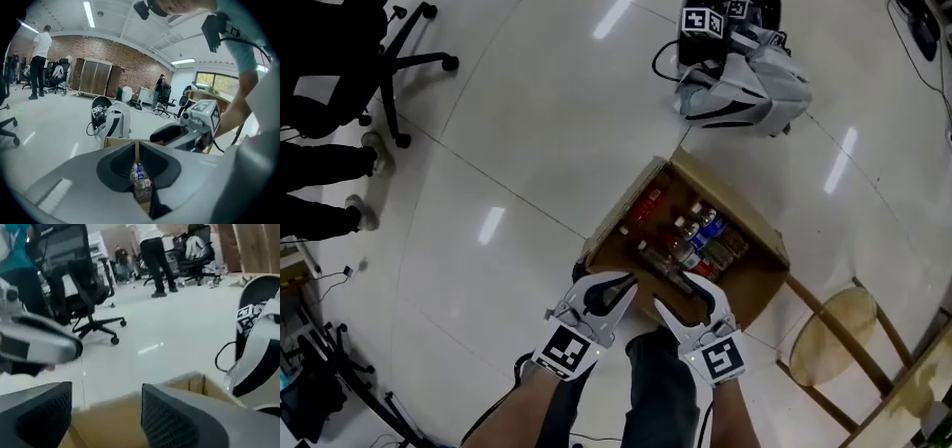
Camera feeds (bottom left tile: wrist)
Question: depth of pixel x=101, y=325
I need it in meters. Tell me briefly.
Answer: Estimated at 1.32 m.

Question: Guess how far pixel x=204, y=236 is from the lens. I need it in meters. Tell me briefly.
Answer: Pixel x=204, y=236 sits about 2.28 m away.

Question: does pixel x=157, y=310 sit closer to the lens than pixel x=110, y=246 does
Answer: yep

